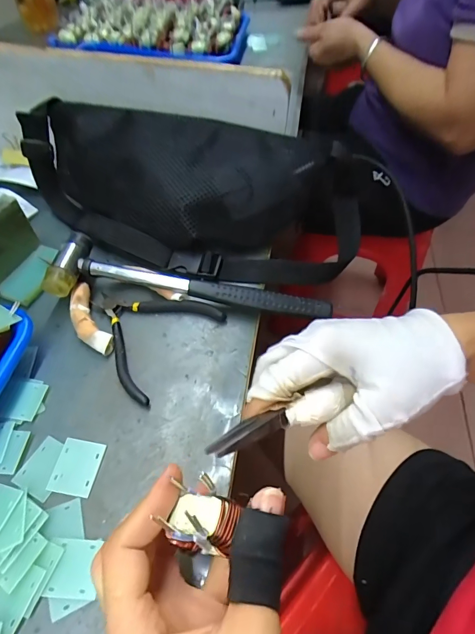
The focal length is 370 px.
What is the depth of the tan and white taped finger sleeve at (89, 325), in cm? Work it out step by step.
Edges: (74, 289), (106, 356)
Physical span ≈ 6.4 cm
Span in the image = √((106 − 74)² + (356 − 289)²) = 74 px
Distance from the camera = focal length × physical span ÷ span in the image = 370 × 6.4 ÷ 74 = 32.0 cm
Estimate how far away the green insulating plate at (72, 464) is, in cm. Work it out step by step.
Edges: (86, 441), (66, 495)
Physical span ≈ 4.0 cm
Span in the image = √((86 − 66)² + (495 − 441)²) = 58 px
Distance from the camera = focal length × physical span ÷ span in the image = 370 × 4.0 ÷ 58 = 25.5 cm
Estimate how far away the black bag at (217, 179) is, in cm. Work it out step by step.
Edges: (21, 152), (364, 209)
Physical span ≈ 35.0 cm
Span in the image = √((364 − 21)² + (209 − 152)²) = 348 px
Distance from the camera = focal length × physical span ÷ span in the image = 370 × 35.0 ÷ 348 = 37.2 cm
